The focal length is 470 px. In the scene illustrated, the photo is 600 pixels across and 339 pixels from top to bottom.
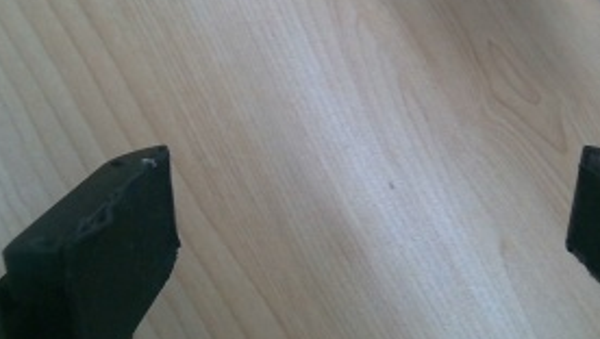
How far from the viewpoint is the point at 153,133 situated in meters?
0.20

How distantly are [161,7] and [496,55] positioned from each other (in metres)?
0.15

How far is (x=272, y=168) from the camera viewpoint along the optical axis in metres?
0.20

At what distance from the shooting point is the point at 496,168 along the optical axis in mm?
205

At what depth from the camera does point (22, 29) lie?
0.20 m

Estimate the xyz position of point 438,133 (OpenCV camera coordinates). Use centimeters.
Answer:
(6.1, -1.6, 20.5)

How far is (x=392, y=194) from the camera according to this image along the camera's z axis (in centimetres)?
20.1

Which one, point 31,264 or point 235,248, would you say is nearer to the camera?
point 31,264

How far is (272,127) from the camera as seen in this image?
0.661 feet

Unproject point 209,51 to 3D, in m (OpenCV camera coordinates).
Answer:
(-0.039, -0.051, 0.204)

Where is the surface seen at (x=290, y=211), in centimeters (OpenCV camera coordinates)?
(-0.4, 1.7, 19.8)

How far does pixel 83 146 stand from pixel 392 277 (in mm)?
137

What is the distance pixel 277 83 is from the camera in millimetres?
204

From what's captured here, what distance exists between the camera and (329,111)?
0.668 ft

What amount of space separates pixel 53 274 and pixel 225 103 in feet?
0.47

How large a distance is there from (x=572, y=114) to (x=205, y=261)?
0.18m

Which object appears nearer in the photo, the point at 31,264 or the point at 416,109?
the point at 31,264

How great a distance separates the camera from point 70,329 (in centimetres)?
6.7

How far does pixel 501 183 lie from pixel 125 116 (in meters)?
0.16

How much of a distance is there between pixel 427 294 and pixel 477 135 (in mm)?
72
